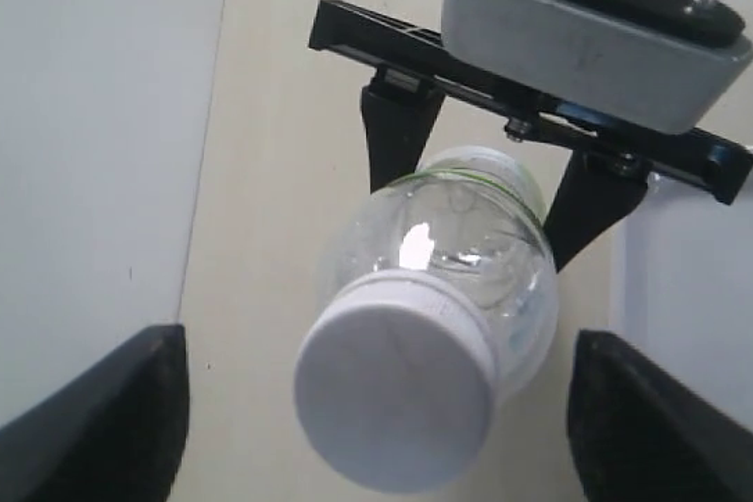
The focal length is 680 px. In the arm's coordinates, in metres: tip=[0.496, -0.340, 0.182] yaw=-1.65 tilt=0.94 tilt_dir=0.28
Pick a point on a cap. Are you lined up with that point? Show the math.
Cap: pixel (395, 401)
Spot straight below the gripper: (388, 378)
Error right in the image: about 0.001 m
Error up in the image: about -0.004 m
Image right, in the arm's axes = (cos(yaw), sin(yaw)) = (cos(-1.65), sin(-1.65)) = (-0.079, -0.997)
Image up, in the arm's axes = (-sin(yaw), cos(yaw)) = (0.997, -0.079)
Move = error right * image right + error up * image up = 0.001 * (-0.079, -0.997) + (-0.004) * (0.997, -0.079) = (-0.004, -0.001) m
Goal = tip + move = (0.496, -0.340) + (-0.004, -0.001) = (0.492, -0.341) m
Length of the move = sqrt((-0.004)^2 + (-0.001)^2) = 0.004 m
Lined up (within 0.02 m)? 0.004 < 0.02, so yes
